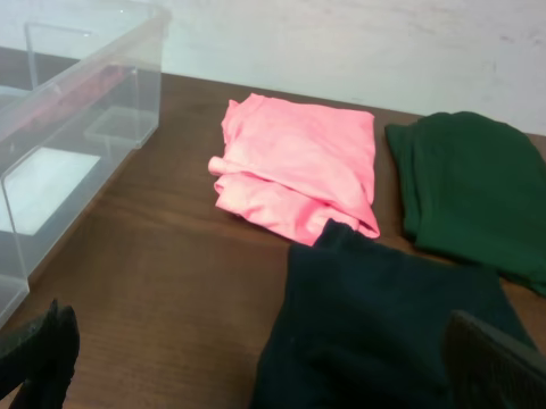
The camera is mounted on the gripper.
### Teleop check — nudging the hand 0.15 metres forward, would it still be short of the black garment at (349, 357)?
No.

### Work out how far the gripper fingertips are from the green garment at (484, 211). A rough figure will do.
32 centimetres.

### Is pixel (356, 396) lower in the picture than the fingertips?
Yes.

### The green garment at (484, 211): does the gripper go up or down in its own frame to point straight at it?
Down.

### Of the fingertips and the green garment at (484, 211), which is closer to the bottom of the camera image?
The fingertips.

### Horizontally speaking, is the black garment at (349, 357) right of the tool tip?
Yes.

